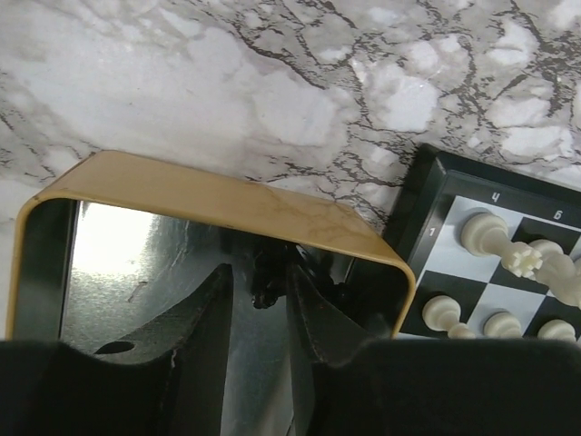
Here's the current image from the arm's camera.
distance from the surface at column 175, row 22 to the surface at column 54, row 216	0.074 metres
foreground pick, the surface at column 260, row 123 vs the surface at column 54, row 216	the surface at column 54, row 216
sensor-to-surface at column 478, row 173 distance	0.151 metres
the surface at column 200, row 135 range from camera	0.144 metres
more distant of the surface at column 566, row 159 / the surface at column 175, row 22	the surface at column 566, row 159
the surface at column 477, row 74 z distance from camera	0.154 metres
